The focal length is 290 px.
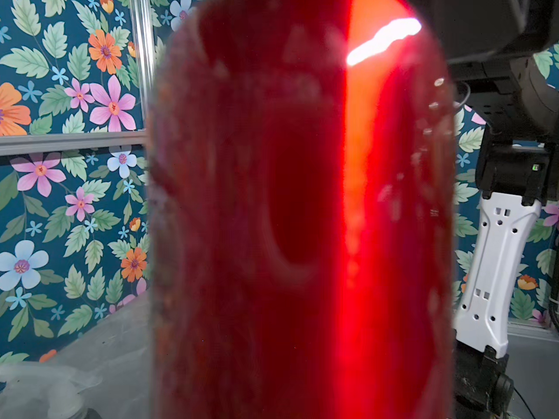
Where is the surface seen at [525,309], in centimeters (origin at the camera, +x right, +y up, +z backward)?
(60.1, -22.9, -66.9)

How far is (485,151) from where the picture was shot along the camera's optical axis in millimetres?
361

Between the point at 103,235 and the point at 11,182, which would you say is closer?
the point at 11,182

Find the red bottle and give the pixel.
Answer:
[298,208]

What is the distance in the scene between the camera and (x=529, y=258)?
637 mm

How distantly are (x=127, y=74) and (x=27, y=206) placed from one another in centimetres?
35.5

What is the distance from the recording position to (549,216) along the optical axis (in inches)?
23.62

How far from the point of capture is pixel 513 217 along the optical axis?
345 millimetres

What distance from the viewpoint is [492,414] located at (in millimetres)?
347

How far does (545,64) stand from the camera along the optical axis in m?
0.535

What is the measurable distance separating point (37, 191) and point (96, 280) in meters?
0.240

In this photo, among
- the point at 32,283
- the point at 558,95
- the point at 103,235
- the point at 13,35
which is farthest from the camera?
the point at 103,235

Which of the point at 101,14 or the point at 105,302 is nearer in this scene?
the point at 101,14

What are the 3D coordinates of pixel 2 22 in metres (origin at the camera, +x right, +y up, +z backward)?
(-0.462, 0.296, -0.526)

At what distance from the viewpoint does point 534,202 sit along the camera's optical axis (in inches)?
13.21

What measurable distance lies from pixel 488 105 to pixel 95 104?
30.10 inches

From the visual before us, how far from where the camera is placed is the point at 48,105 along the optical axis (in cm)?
61.3

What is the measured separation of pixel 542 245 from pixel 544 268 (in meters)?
0.054
